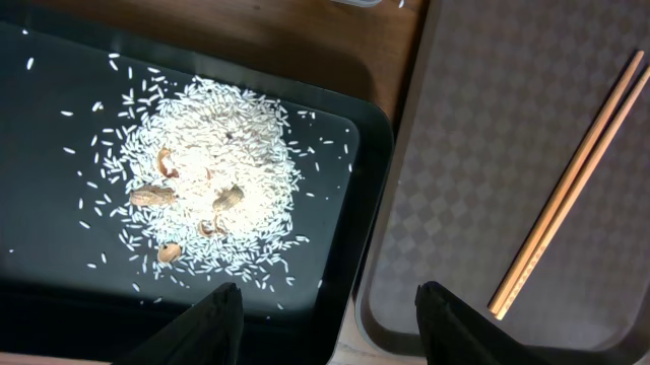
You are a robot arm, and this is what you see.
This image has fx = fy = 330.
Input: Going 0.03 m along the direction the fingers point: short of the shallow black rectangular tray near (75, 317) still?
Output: Yes
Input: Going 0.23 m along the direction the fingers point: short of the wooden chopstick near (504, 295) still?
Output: No
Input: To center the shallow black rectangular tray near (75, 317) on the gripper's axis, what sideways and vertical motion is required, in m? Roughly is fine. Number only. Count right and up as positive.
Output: (-0.16, -0.10)
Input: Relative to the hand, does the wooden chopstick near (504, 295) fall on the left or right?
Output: right
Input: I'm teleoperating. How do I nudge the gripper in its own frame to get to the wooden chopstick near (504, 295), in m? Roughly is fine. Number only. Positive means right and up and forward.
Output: (0.15, -0.14, 0.14)
